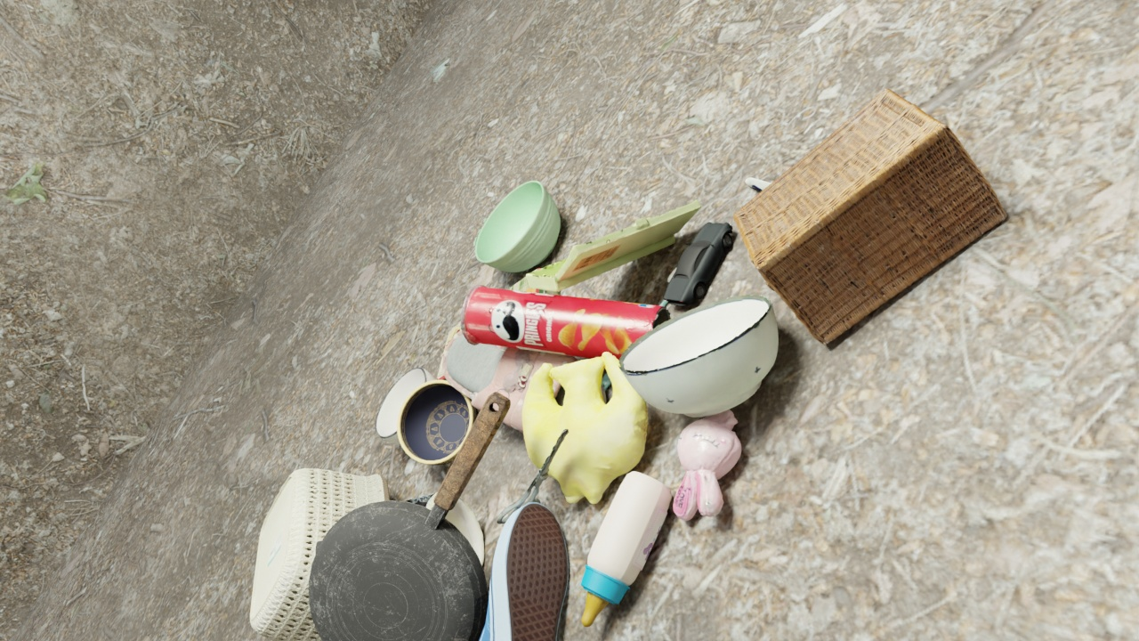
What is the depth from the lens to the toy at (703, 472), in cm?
74.6
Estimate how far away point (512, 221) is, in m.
1.204
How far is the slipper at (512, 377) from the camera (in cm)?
99.6
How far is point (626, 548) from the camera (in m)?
0.731
